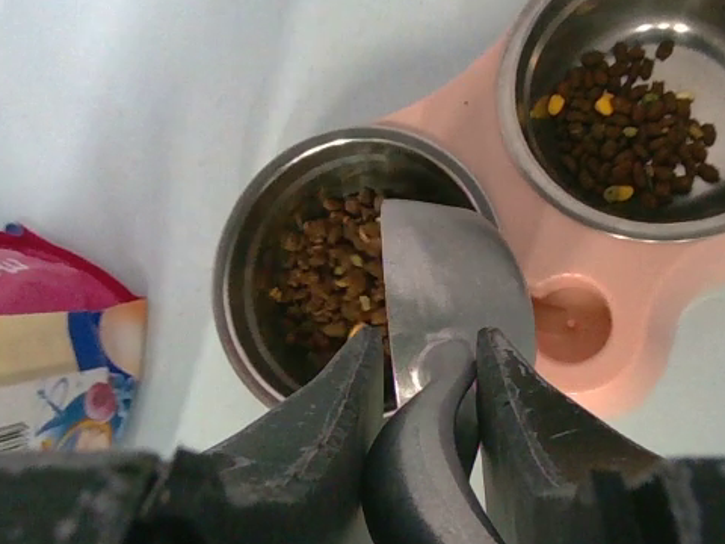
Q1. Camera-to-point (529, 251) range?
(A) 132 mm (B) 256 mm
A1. (B) 256 mm

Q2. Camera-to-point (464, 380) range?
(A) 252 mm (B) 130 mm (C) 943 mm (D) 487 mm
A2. (B) 130 mm

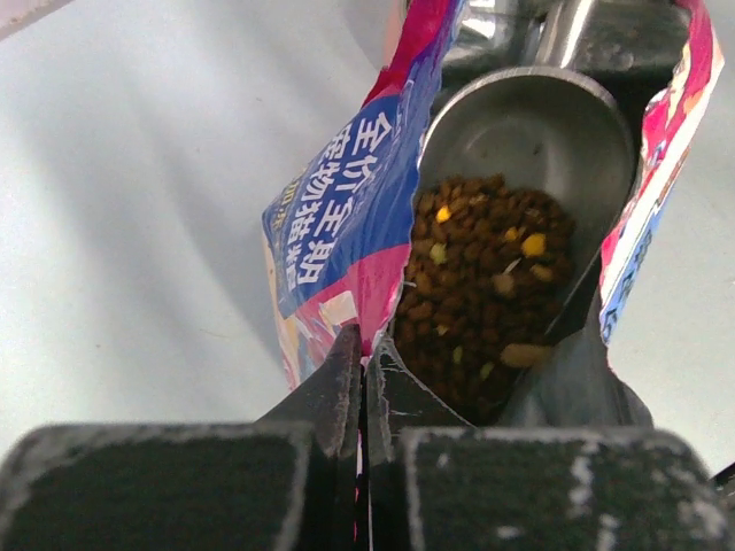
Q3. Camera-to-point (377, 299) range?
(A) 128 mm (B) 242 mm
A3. (A) 128 mm

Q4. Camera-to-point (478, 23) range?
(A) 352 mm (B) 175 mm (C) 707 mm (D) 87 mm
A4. (B) 175 mm

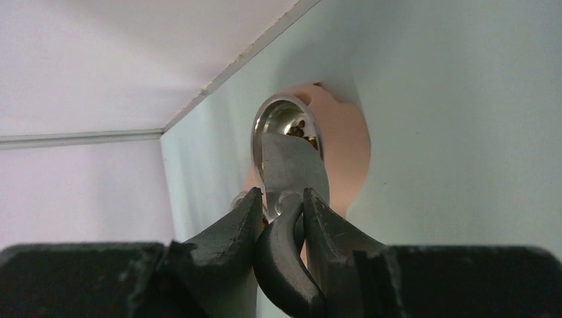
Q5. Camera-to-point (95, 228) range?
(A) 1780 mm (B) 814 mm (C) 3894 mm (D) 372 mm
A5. (B) 814 mm

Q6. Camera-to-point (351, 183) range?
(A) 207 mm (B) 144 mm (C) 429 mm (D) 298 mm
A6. (D) 298 mm

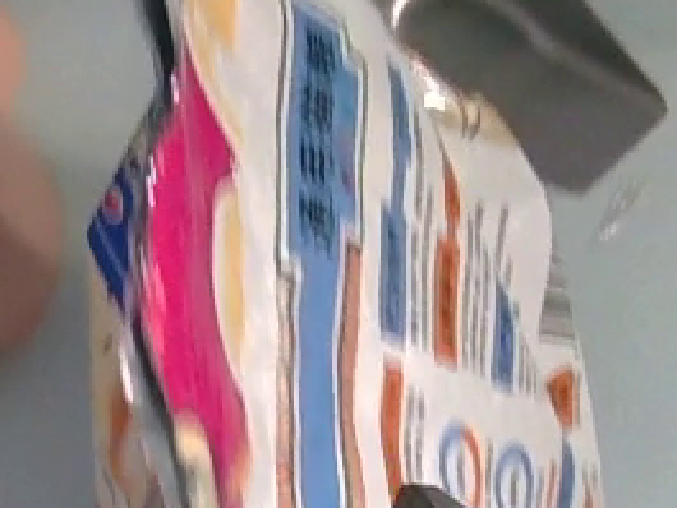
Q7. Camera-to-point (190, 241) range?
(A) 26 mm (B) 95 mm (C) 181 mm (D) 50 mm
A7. (C) 181 mm

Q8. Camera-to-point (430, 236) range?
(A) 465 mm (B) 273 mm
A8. (B) 273 mm

